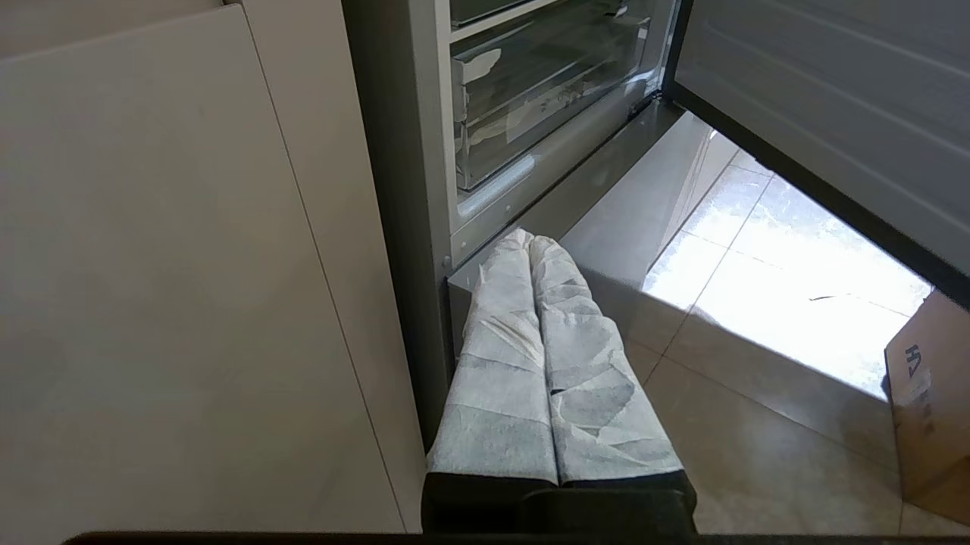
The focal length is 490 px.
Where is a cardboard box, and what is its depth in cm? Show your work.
Pixel: (927, 350)
Opposite edges: (927, 297), (927, 509)
Size in pixels = 509 - 297 = 212 px
True size ≈ 48.5 cm
Distance = focal length * true size / size in pixels = 490 * 48.5 / 212 = 112.1 cm
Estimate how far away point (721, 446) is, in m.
1.109
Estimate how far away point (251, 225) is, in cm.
34.7
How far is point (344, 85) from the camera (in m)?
0.352
